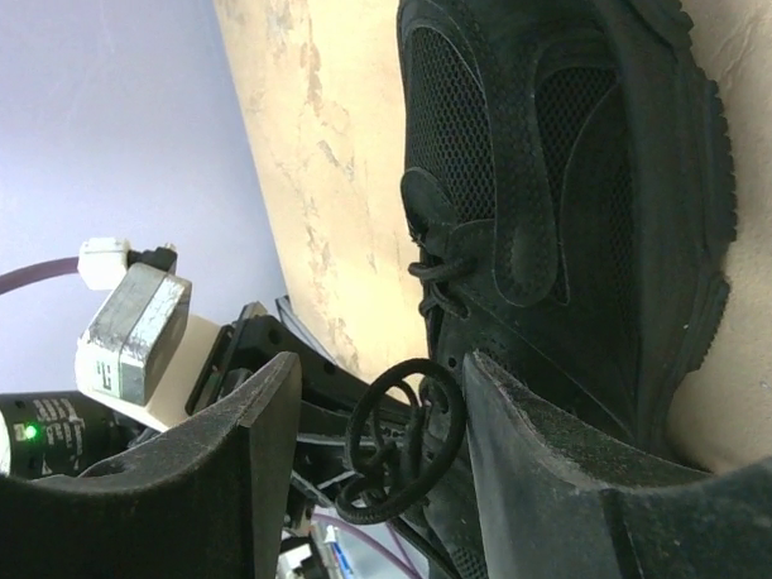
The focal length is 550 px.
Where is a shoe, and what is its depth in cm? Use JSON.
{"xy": [567, 178], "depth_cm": 13.7}
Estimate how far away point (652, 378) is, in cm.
16.2
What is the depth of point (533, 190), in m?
0.14
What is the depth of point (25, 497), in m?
0.04
